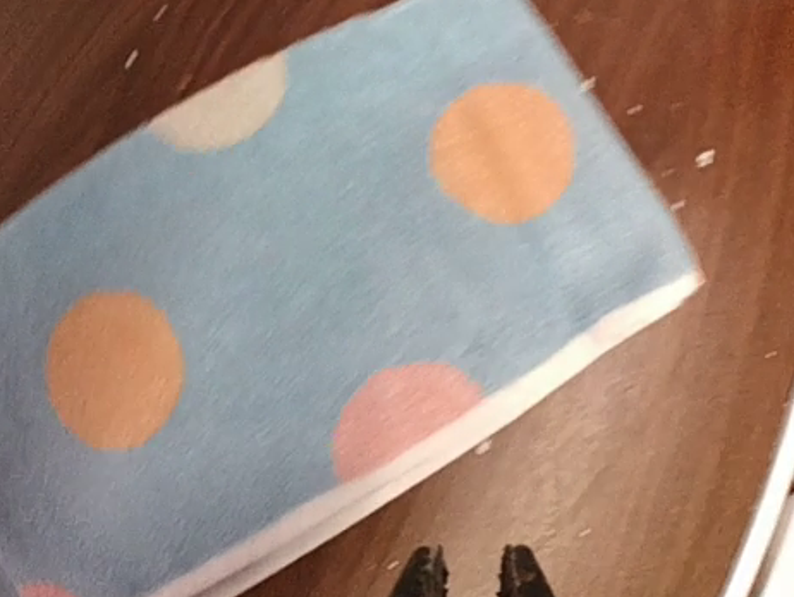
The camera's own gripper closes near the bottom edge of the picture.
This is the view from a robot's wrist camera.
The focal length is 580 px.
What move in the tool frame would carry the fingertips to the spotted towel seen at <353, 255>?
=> Left 3.5cm; up 2.1cm; forward 9.5cm
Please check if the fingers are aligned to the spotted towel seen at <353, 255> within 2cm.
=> No
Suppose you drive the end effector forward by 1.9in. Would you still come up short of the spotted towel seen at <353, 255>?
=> Yes
